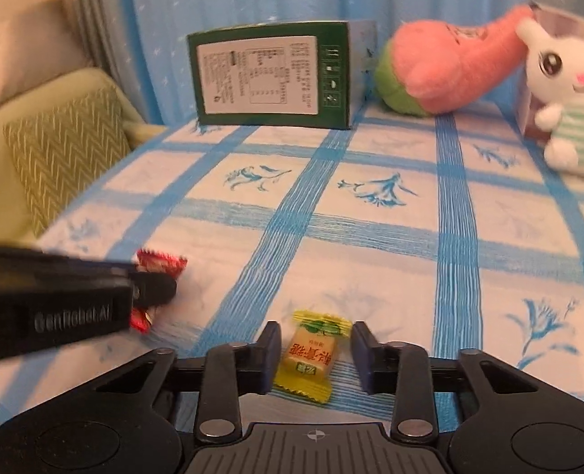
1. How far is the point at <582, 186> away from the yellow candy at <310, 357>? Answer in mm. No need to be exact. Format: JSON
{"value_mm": 337}
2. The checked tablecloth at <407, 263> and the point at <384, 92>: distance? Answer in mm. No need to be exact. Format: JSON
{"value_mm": 292}
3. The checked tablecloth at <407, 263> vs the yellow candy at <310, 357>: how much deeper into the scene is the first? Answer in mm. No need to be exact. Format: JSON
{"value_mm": 54}
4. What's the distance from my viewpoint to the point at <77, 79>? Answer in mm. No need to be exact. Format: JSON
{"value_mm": 938}
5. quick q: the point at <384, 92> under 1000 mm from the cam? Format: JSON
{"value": true}
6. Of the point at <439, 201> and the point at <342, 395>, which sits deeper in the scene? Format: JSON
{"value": "point at <439, 201>"}
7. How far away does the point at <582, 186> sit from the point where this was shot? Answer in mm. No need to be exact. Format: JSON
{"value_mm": 260}
